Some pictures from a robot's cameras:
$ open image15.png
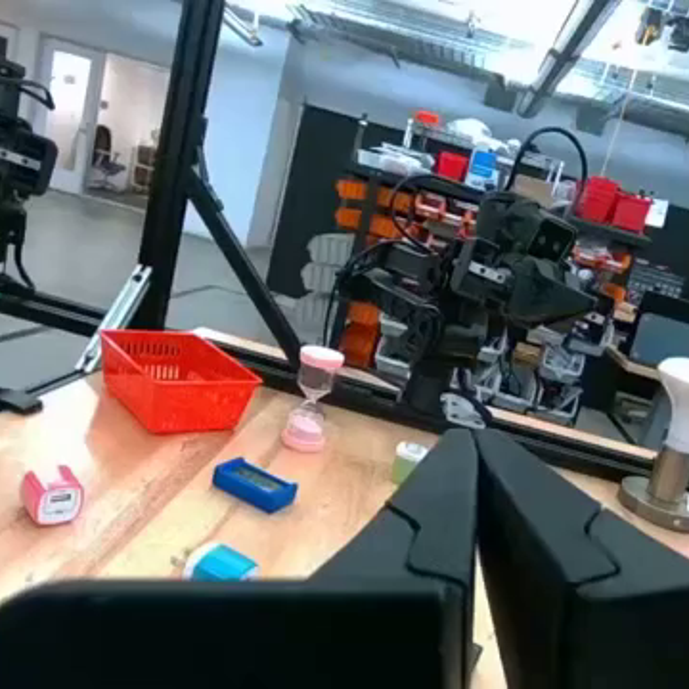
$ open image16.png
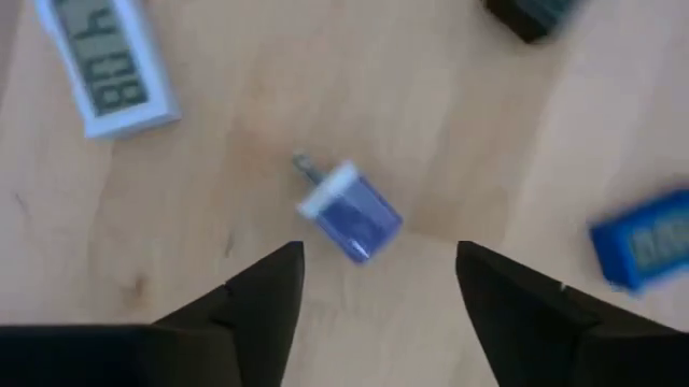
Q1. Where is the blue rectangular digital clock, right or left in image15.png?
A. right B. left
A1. B

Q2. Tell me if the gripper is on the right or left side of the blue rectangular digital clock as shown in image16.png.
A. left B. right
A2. A

